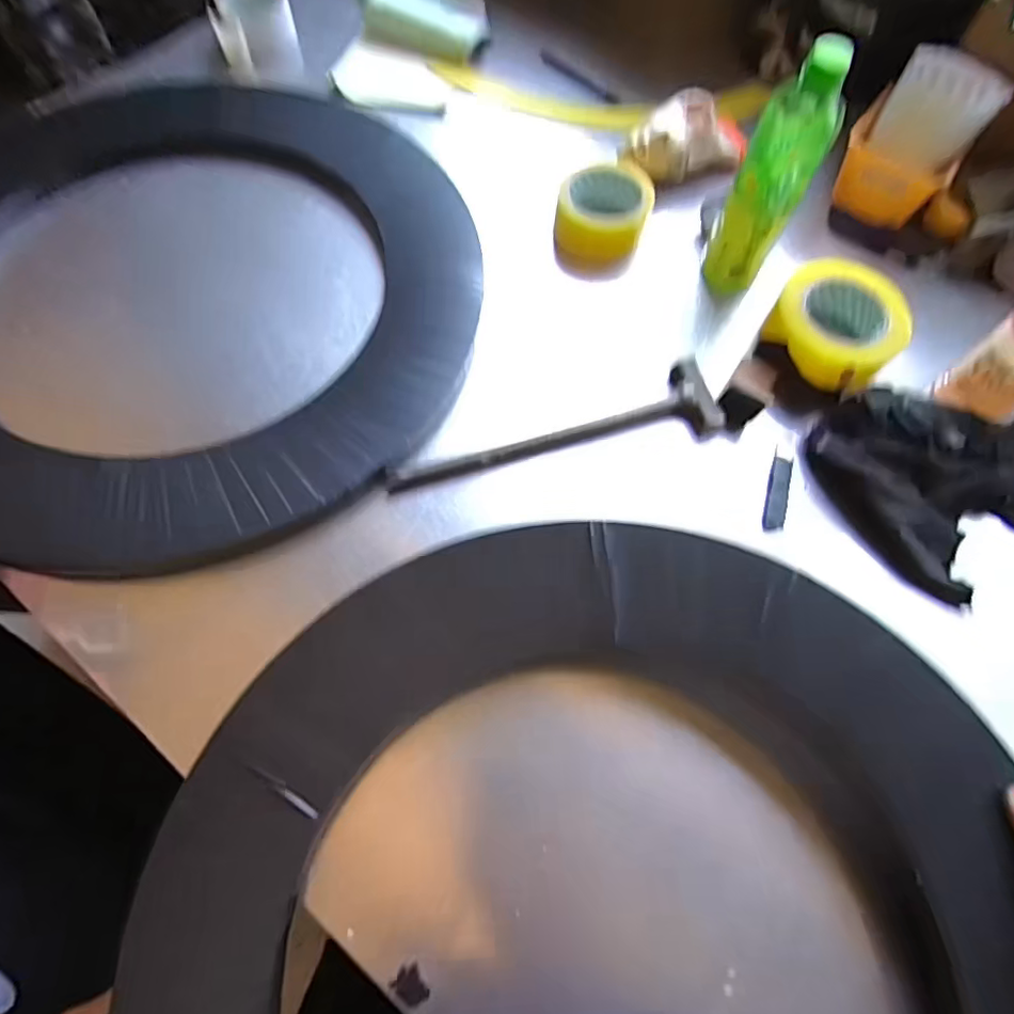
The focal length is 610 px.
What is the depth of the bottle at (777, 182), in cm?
55.6
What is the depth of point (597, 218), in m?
0.62
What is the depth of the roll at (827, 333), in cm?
58.6
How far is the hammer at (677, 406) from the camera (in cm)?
55.0
